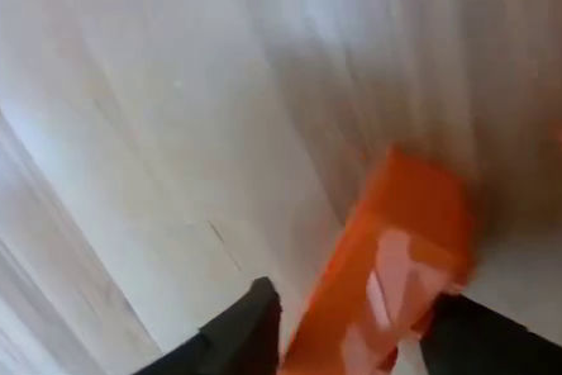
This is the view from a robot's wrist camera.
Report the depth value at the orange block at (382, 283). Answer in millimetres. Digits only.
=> 78
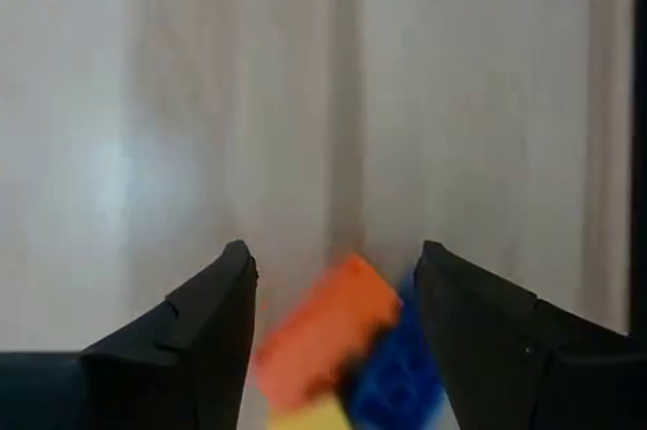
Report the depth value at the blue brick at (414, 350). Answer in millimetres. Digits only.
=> 173
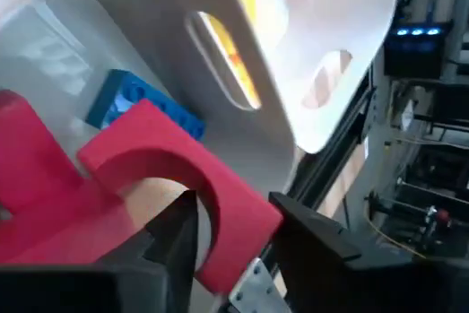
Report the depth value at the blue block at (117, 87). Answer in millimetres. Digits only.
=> 141
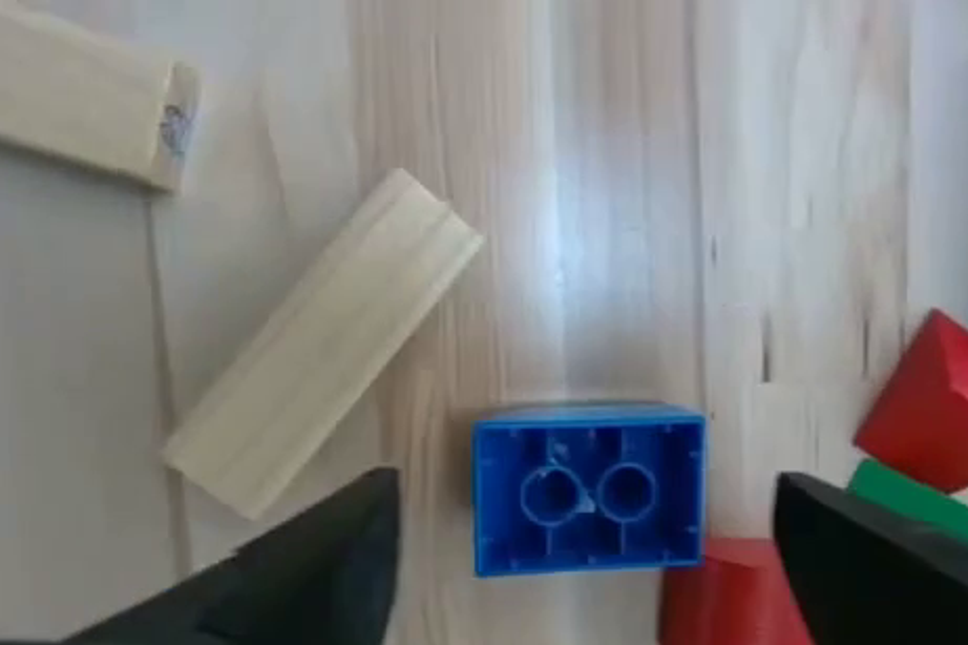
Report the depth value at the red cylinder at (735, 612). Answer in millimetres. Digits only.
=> 151
